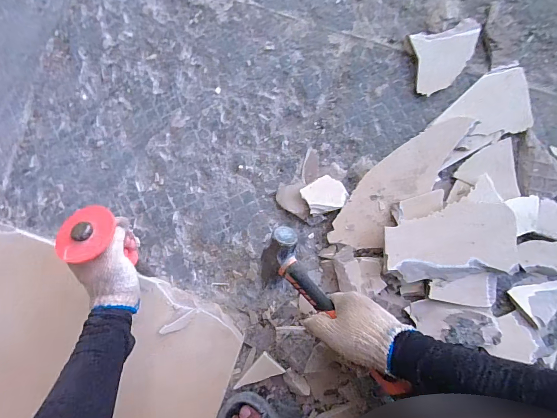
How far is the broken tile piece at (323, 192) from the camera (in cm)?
54.4
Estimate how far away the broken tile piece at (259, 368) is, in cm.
55.2
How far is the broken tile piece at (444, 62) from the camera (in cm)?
53.0
